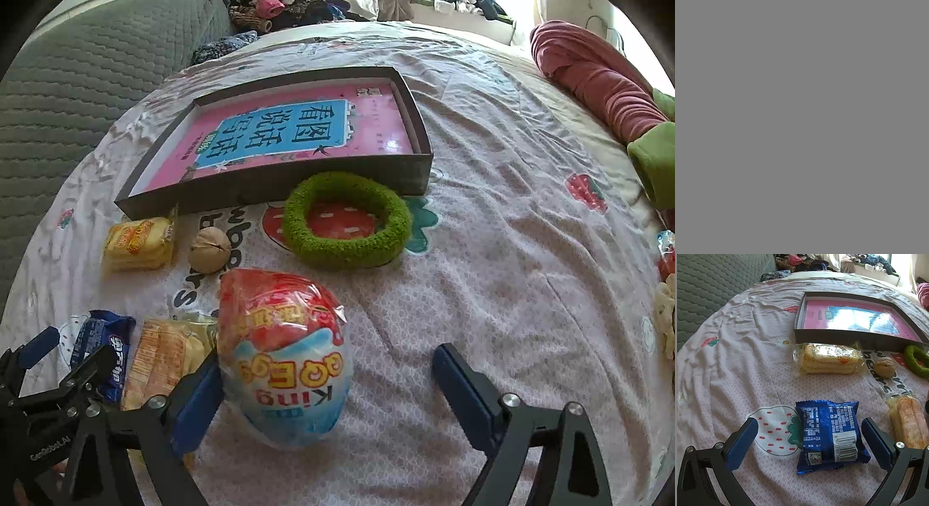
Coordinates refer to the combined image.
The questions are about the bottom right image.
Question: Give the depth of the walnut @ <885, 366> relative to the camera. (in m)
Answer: 0.16 meters.

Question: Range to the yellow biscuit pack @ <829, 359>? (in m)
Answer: 0.15 meters.

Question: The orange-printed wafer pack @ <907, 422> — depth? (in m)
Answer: 0.09 meters.

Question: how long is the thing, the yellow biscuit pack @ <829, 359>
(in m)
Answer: 0.10 meters.

